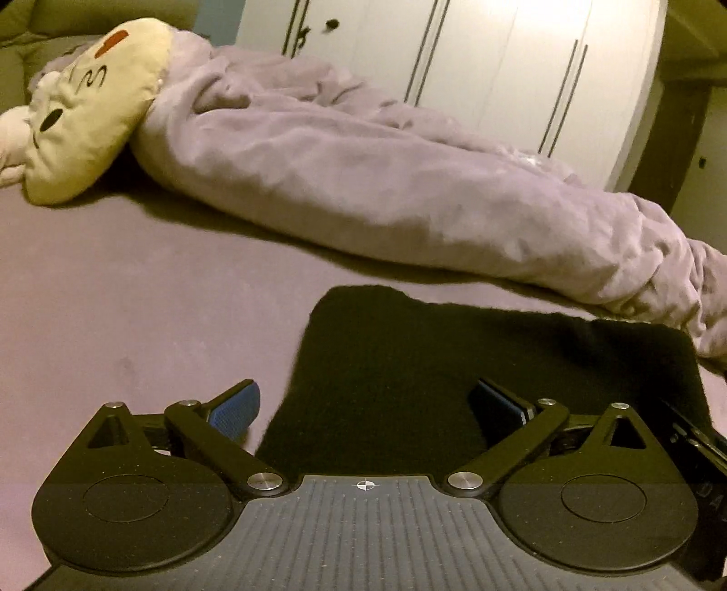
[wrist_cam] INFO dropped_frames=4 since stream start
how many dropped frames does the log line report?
It reports 4 dropped frames since stream start.
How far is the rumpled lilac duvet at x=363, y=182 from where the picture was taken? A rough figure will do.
about 12 inches
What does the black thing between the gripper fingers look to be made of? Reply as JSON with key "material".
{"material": "fabric"}
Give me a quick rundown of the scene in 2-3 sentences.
The camera looks across a bed with a pinkish-mauve sheet, with a black fabric item lying just beyond the gripper. A bunched-up duvet runs across the back of the bed, with a yellow cushion with a cartoon face at the left. White wardrobe doors stand behind it, and there's a dark doorway at the right.
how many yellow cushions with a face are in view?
Just one.
